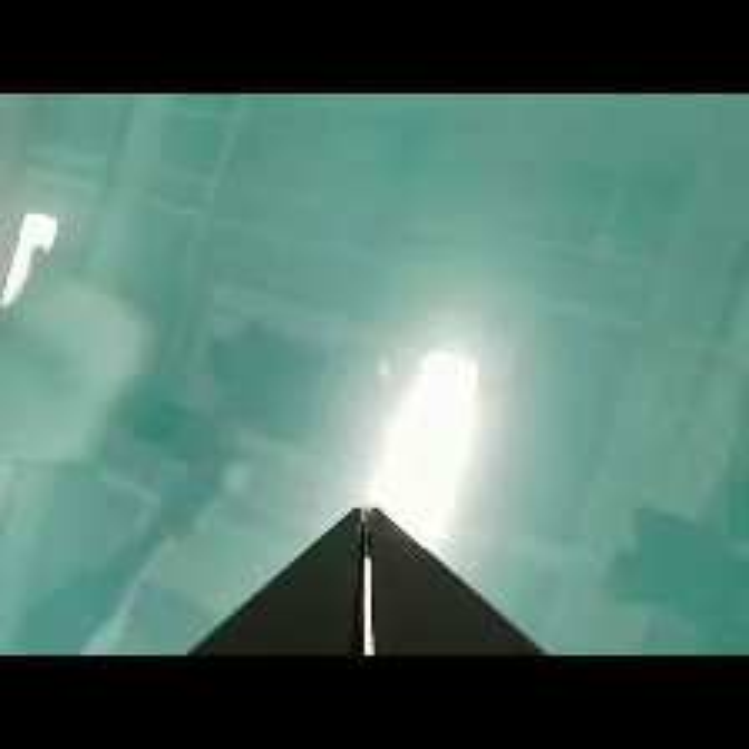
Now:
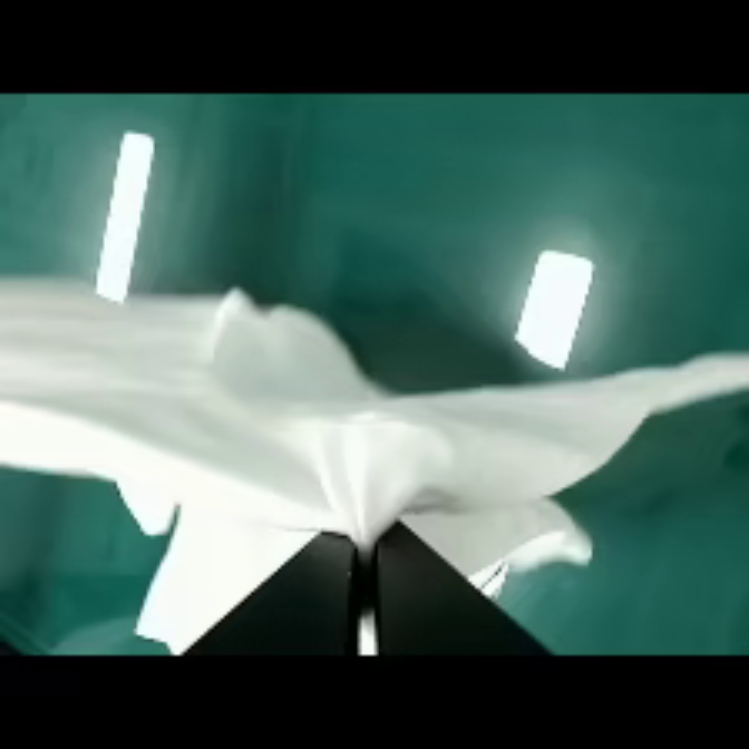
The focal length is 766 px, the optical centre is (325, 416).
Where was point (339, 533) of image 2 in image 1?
on the gripper
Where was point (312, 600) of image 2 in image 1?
on the gripper
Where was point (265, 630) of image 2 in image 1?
on the gripper
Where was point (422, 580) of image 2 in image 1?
on the gripper
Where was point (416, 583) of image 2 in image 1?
on the gripper
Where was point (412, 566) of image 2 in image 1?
on the gripper
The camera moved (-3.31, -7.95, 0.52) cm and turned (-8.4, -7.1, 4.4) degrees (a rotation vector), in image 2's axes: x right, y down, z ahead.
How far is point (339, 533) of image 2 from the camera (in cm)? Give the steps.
Match in image 1: it moves with the camera, so can't triangulate
Depth by eye ~ 14.9 cm
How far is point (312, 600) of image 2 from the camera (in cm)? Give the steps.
Match in image 1: it moves with the camera, so can't triangulate
Depth by eye ~ 11.9 cm
